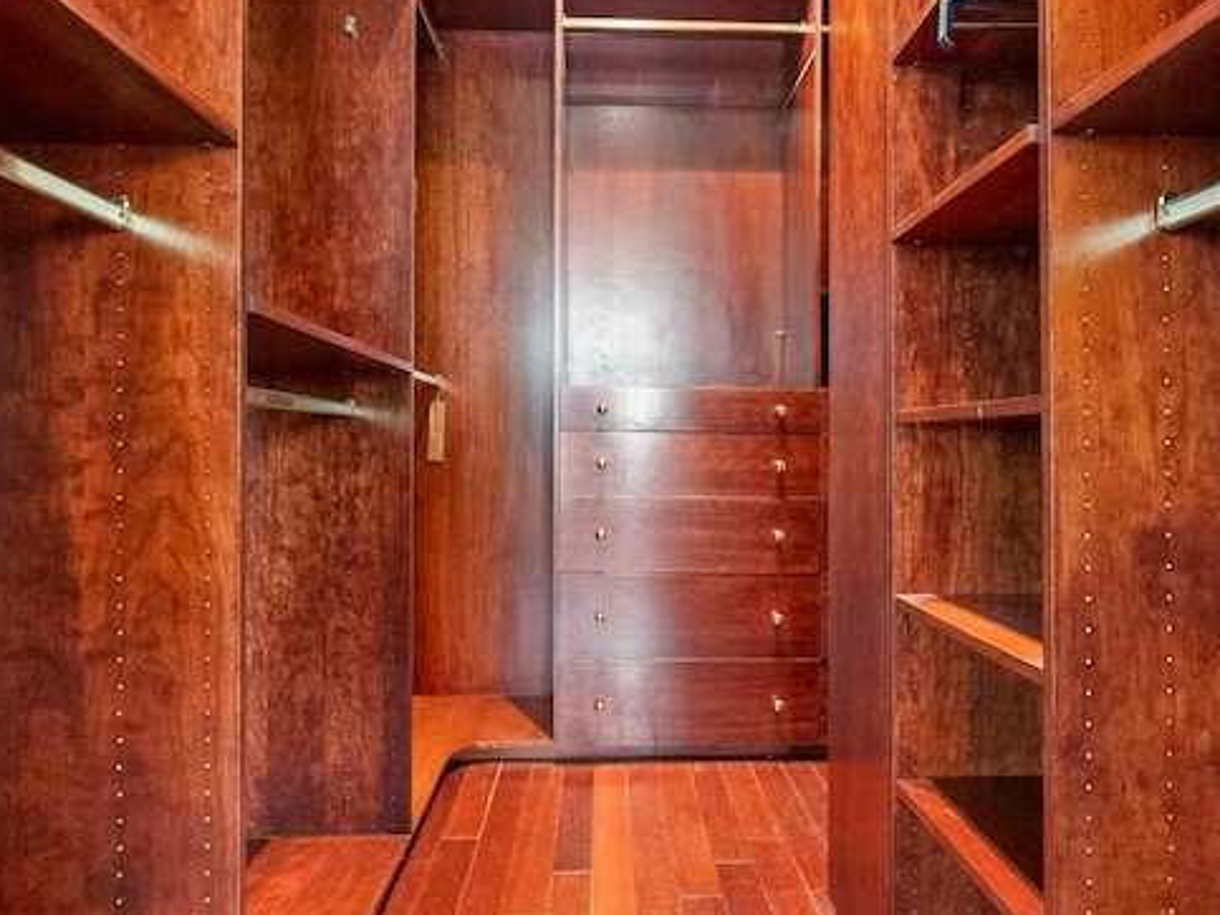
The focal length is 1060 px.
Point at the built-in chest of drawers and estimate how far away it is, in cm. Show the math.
Pixel: (690, 569)
Edges: (688, 749), (693, 390)
Size in pixels = sqrt((693 - 688)**2 + (749 - 390)**2) = 359 px
Real size ~ 99.6 cm
Depth = focal length * real size / size in pixels = 1060 * 99.6 / 359 = 294.1 cm
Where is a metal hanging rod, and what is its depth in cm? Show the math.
Pixel: (690, 26)
Edges: (562, 24), (824, 29)
Size in pixels = sqrt((824 - 562)**2 + (29 - 24)**2) = 262 px
Real size ~ 76.5 cm
Depth = focal length * real size / size in pixels = 1060 * 76.5 / 262 = 309.5 cm
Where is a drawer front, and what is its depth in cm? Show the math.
Pixel: (688, 706)
Edges: (556, 706), (822, 706)
Size in pixels = 822 - 556 = 266 px
Real size ~ 73.9 cm
Depth = focal length * real size / size in pixels = 1060 * 73.9 / 266 = 294.5 cm
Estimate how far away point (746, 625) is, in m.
2.96
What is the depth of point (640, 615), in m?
2.95
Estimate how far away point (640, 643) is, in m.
2.95
